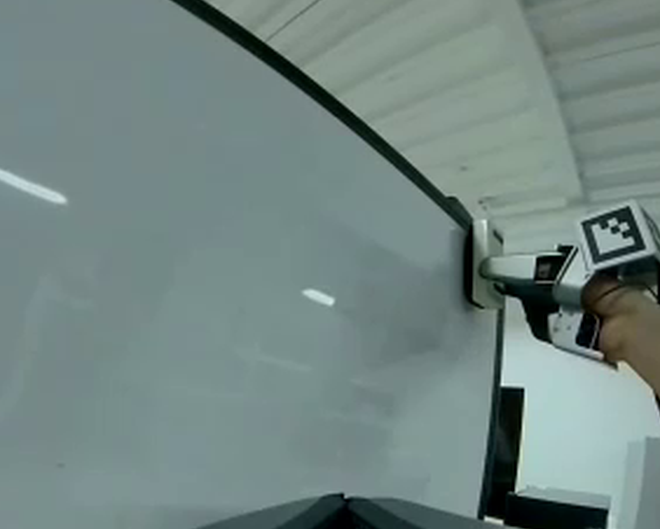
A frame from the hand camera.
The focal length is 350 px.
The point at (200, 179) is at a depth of 10 in.
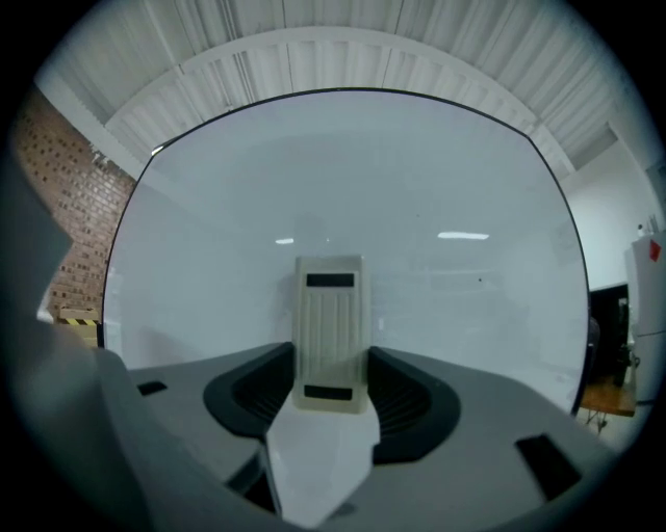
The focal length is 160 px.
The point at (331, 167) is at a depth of 8 in.
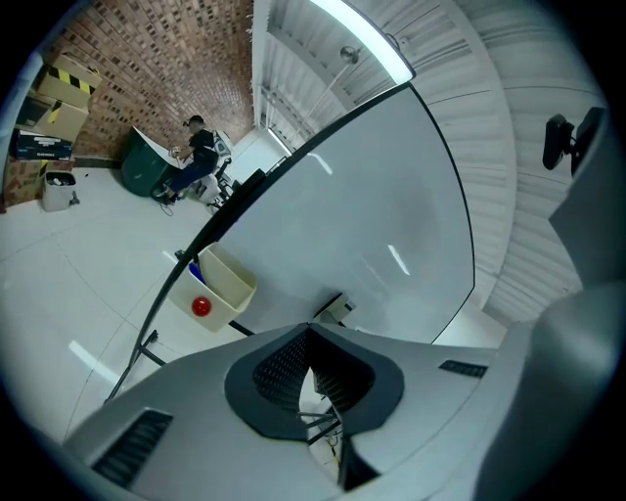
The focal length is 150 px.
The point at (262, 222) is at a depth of 12 in.
